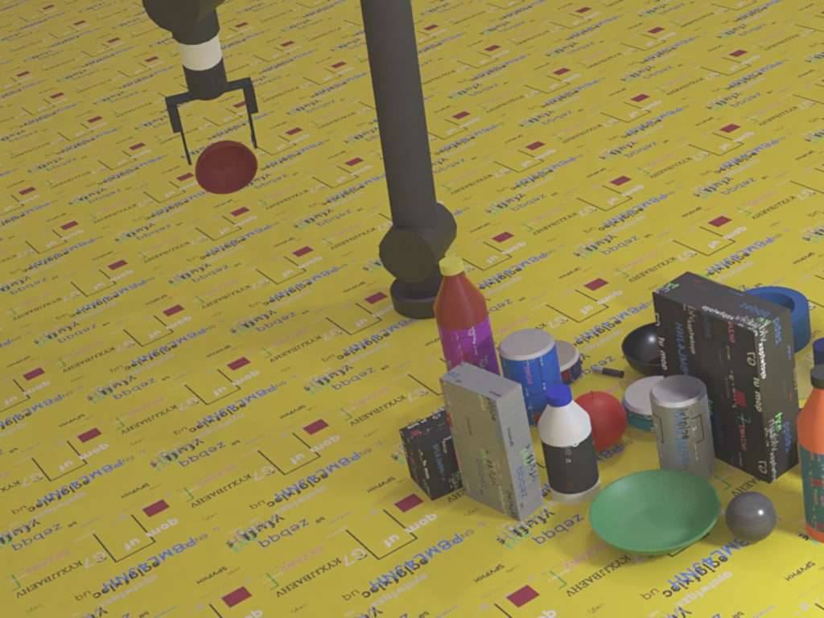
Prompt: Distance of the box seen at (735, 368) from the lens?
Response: Around 1.74 meters.

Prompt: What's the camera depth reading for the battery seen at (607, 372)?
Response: Roughly 2.05 meters.

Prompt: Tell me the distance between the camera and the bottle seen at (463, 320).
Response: Roughly 1.98 meters from the viewpoint.

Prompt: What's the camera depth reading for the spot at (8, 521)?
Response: Looks like 2.04 meters.

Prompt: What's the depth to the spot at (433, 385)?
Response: It's roughly 2.12 meters from the lens.

